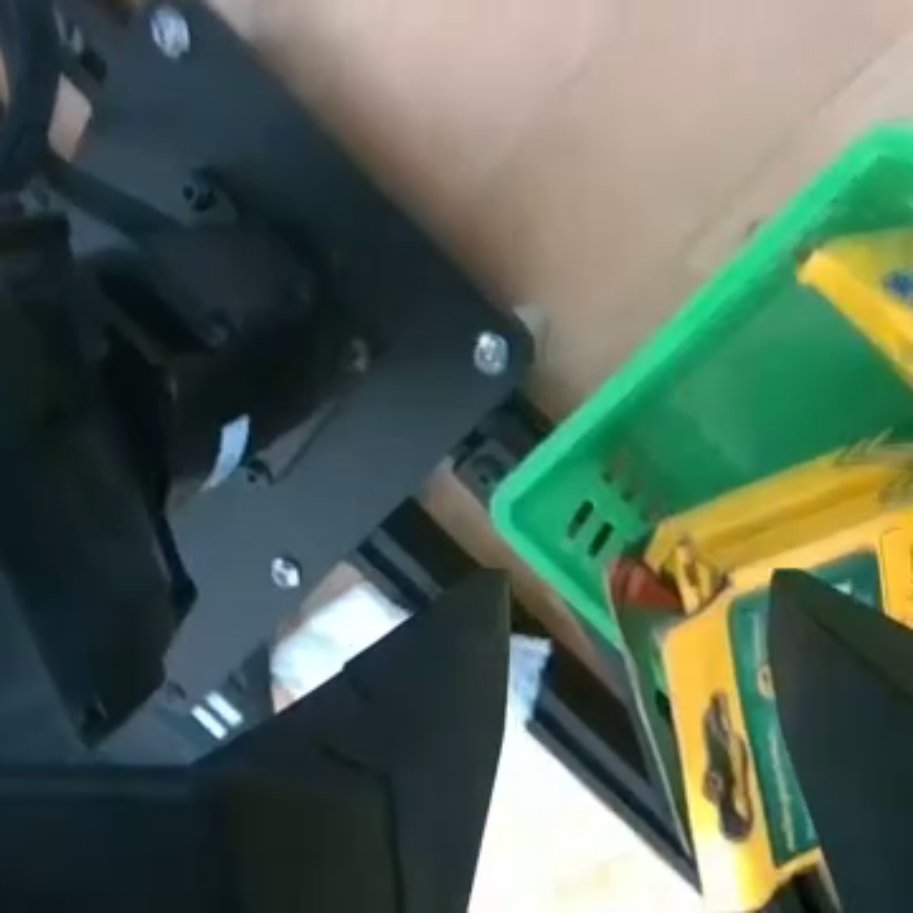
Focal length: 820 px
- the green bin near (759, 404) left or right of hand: right
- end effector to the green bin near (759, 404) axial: 10.8 centimeters
